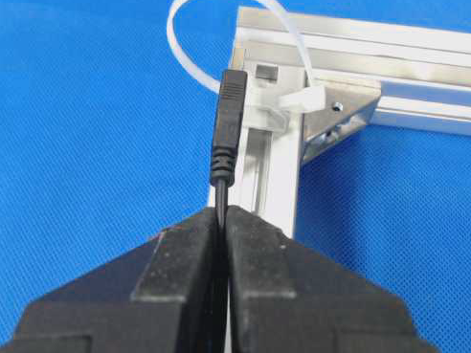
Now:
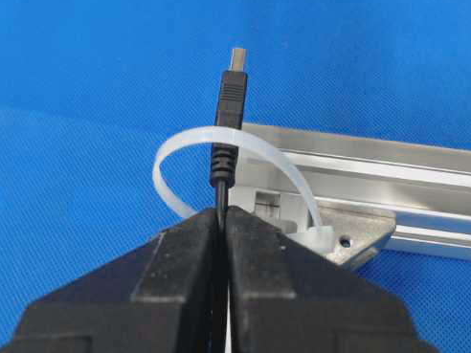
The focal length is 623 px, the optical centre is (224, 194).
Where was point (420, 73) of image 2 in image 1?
out of view
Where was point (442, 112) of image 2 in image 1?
[433, 8]
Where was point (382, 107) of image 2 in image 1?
[376, 4]
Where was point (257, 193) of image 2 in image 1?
[258, 67]
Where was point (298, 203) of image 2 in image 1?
[295, 74]
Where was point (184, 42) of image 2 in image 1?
out of view
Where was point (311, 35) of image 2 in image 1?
out of view
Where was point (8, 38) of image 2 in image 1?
out of view
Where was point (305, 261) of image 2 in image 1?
on the gripper
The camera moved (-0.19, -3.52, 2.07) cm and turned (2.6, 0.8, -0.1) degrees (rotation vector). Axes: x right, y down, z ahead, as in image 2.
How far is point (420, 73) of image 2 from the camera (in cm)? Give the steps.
Match in image 1: out of view, so can't triangulate
Depth by eye ~ 26.9 cm
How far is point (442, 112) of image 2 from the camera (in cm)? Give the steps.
Match in image 1: (433, 8)
Lens distortion: small
Without the rotation = (433, 8) rotated by (-2.6, -0.8, 0.1) degrees = (421, 40)
Parallax in y = 40 - 112 = -72 px
Pixels from centre = 40 - 194 = -154 px
Depth = (focal length * move down - pixels from centre * move ahead) / parallax = (623 * (-3.52) - (-154) * 2.07) / (-72) = (-2192.96 - (-318.78)) / (-72) = -1874.18 / (-72) = 26.0 cm
